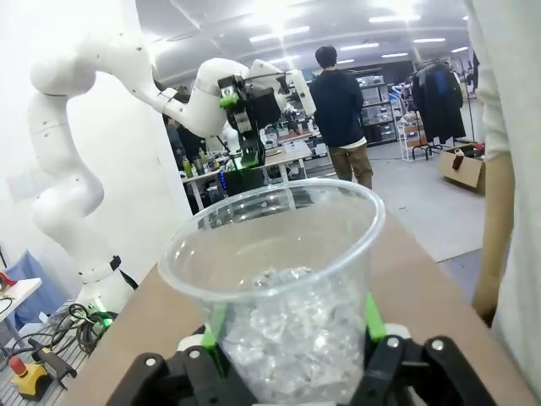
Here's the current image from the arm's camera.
Query: How far into the scene is point <111, 347>, counting from the camera?
Result: 46.2 centimeters
Query: Roughly how far is point <232, 168> from point <48, 96> in the actual scene?
Result: 243.3 centimeters
Query: Is point <48, 96> more than 30 centimeters from where the picture was taken? (yes/no)
Result: yes
Query: Give me the direct distance from point <212, 94> to point <111, 347>.
Result: 54.3 centimeters
Query: Estimate the camera's range to point <212, 94>.
Result: 62.7 centimeters
Query: Say which is nearer to the lens: point <156, 100> or point <232, 168>.
Result: point <156, 100>
Query: From the camera, how far is point <21, 210>?
Result: 188.6 centimeters
